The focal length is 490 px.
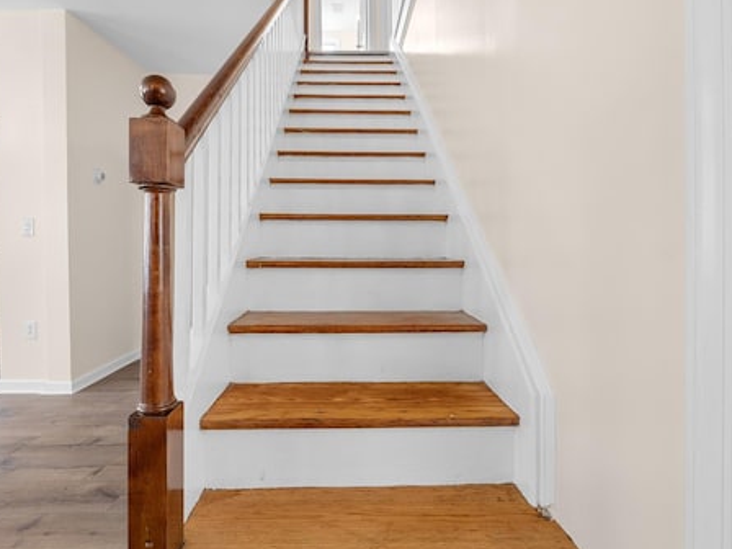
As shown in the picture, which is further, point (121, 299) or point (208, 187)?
point (121, 299)

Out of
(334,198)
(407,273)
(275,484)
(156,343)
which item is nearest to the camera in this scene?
(156,343)

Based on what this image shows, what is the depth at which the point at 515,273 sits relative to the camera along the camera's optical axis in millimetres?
1366

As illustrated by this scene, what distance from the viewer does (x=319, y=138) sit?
2.67 m

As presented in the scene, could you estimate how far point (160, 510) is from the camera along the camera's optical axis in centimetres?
95

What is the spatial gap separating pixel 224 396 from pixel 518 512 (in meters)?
0.79

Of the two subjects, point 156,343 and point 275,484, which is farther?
point 275,484

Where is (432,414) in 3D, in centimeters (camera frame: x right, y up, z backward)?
(16, -35, -126)

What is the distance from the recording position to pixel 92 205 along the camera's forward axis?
3.50 m

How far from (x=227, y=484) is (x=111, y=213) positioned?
323 centimetres

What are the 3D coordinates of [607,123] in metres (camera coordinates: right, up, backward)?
(0.44, 0.28, -0.90)

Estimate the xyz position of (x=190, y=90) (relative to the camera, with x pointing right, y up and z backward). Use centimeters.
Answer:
(-165, 173, -452)

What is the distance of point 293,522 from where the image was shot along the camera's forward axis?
111cm

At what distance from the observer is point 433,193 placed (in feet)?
7.32

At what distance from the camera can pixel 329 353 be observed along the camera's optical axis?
1.50 metres

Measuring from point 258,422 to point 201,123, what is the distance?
72cm

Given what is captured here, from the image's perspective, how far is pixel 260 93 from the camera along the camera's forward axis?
2.12m

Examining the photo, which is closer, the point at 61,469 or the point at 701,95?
the point at 701,95

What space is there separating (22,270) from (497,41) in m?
3.26

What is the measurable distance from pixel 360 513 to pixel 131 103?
4.08 meters

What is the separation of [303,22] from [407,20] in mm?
1451

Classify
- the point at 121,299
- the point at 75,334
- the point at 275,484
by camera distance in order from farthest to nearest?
the point at 121,299, the point at 75,334, the point at 275,484

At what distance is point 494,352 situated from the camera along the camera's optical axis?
144 cm
